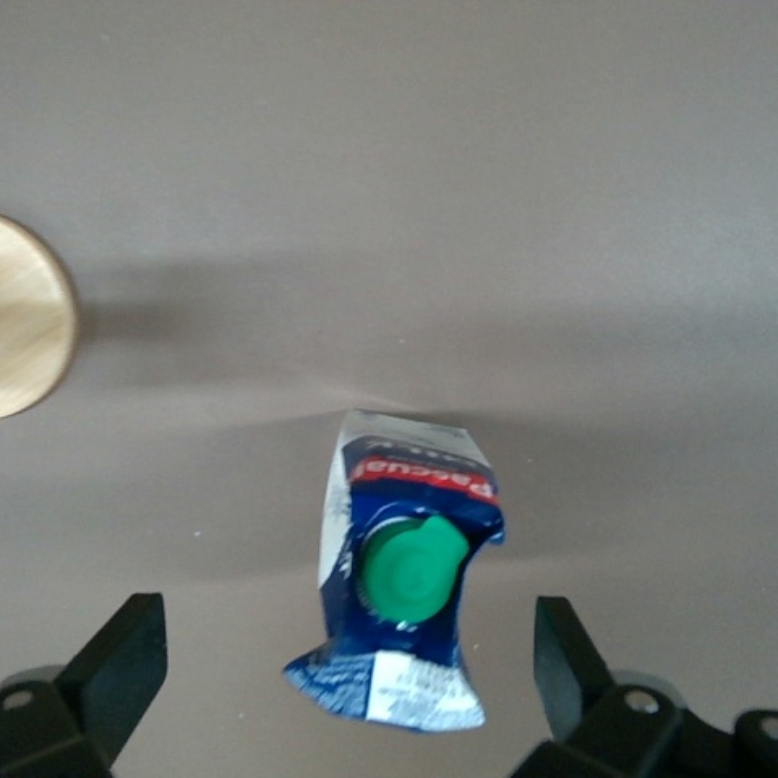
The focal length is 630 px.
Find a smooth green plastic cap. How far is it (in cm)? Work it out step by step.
Location: (410, 559)
Endpoints: (387, 618), (428, 519)
Size in pixels = sqrt((428 - 387)^2 + (618 - 519)^2) = 107 px
Actual size ≈ 3.3 cm
Distance = focal length * actual size / size in pixels = 630 * 3.3 / 107 = 19.4 cm
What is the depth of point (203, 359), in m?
0.37
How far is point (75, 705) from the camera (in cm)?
10.0
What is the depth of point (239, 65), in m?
0.35
